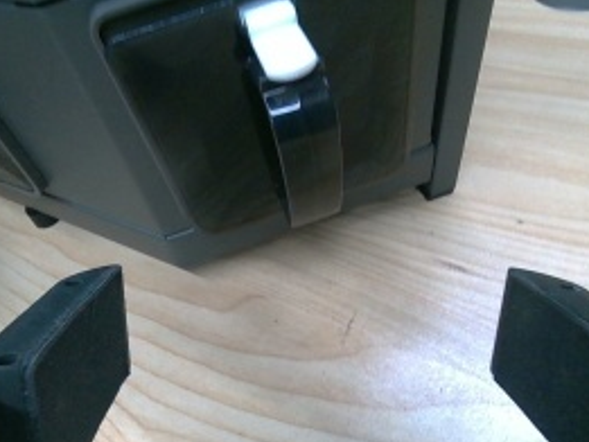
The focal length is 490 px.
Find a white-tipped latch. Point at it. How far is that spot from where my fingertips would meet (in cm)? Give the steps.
Where the fingertips would meet: pixel (306, 296), depth: about 11.2 cm
White-tipped latch: pixel (280, 32), depth: about 11.8 cm
Forward = object depth - fingertip depth = 11.8 - 11.2 = 0.6 cm
Right of the fingertips: about -0.6 cm
Down from the fingertips: about -6.3 cm
Distance = sqrt(forward^2 + right^2 + down^2) = sqrt(0.6^2 + (-0.6)^2 + (-6.3)^2) = 6.4 cm
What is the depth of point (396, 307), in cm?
19.3
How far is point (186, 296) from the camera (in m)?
0.215
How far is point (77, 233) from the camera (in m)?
0.249
